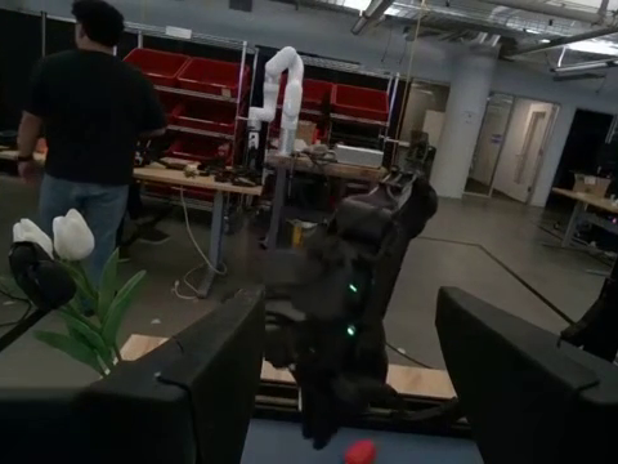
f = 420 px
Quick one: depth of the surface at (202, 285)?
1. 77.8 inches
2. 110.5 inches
2
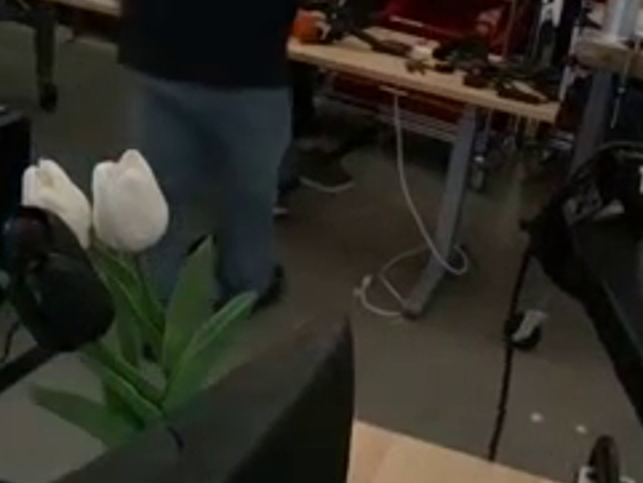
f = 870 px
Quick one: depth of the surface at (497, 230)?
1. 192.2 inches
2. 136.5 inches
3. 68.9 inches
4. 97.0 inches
2
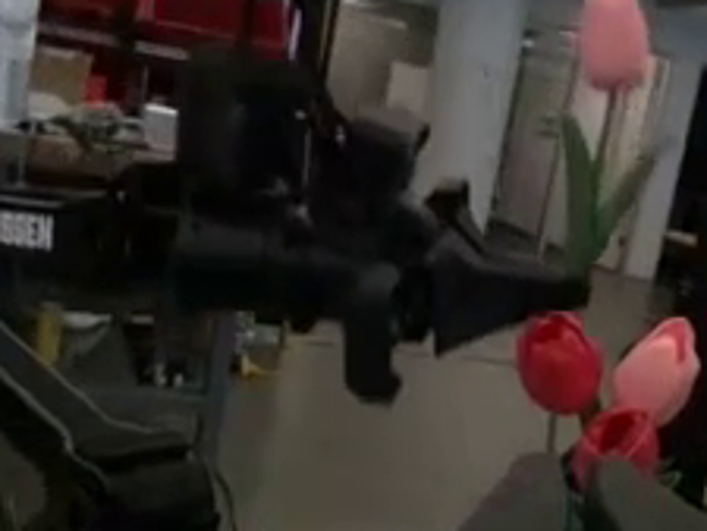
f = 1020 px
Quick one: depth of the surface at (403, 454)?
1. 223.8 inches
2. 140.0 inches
2
